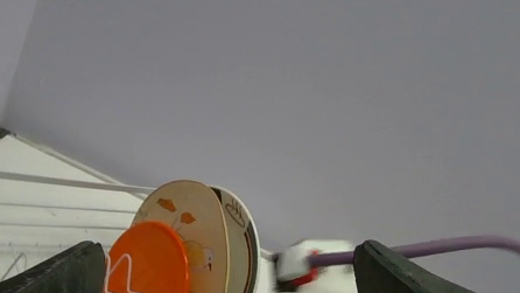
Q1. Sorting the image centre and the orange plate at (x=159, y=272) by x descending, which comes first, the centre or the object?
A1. The centre.

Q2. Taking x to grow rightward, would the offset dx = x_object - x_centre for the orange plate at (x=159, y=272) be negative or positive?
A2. Negative.

